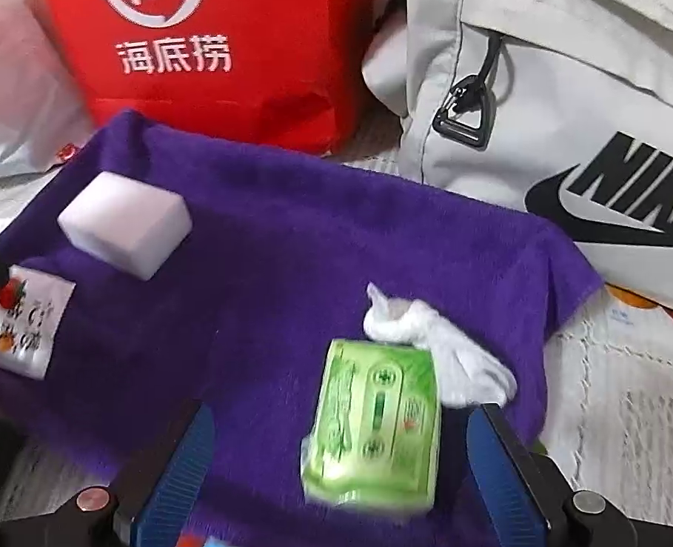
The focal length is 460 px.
**distance from camera to the spot at pixel <494, 193>?**
about 9.7in

**Could you check if the spot at pixel <651, 453> is closer to the camera than 18in? (yes/no)**
yes

**How far does the spot at pixel <181, 265> lie from the point of view of this shot?**
about 10.6in

**Depth reading at the spot at pixel <363, 94>?**
about 12.8in

**Judging by depth only, is the spot at pixel <137, 425> nearer to the viewer than the spot at pixel <423, 66>? (yes/no)**
yes

